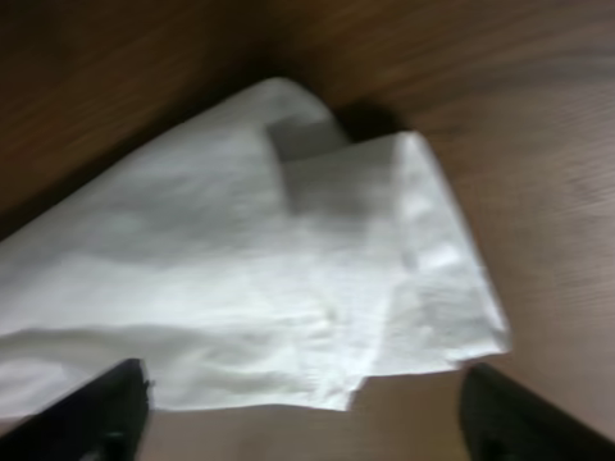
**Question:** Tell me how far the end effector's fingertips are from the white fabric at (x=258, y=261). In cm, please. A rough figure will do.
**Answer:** approx. 7 centimeters

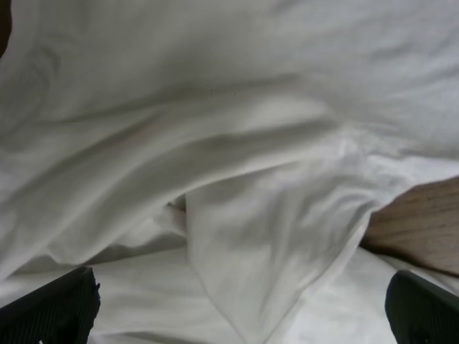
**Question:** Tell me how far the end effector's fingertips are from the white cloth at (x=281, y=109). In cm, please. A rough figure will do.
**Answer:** approx. 13 centimeters

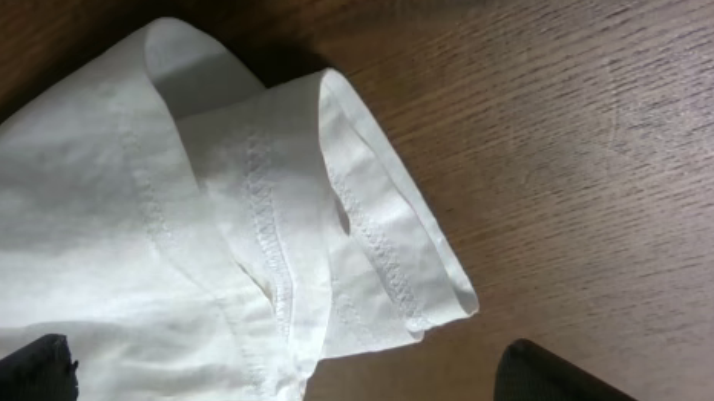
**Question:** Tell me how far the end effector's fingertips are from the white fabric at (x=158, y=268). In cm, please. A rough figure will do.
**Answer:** approx. 8 centimeters

